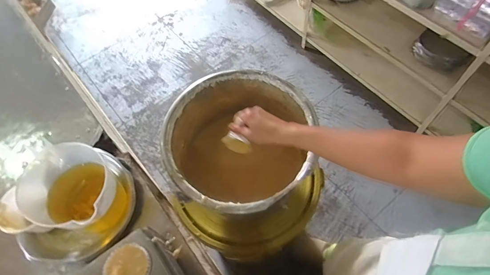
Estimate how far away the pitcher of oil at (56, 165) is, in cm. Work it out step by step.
Edges: (15, 186), (116, 186)
Physical span ≈ 16.8 cm
Apparent span = 116 − 15 = 101 px
Focal length ≈ 310 px
Depth = focal length × physical span / apparent span = 310 × 16.8 / 101 = 51.6 cm
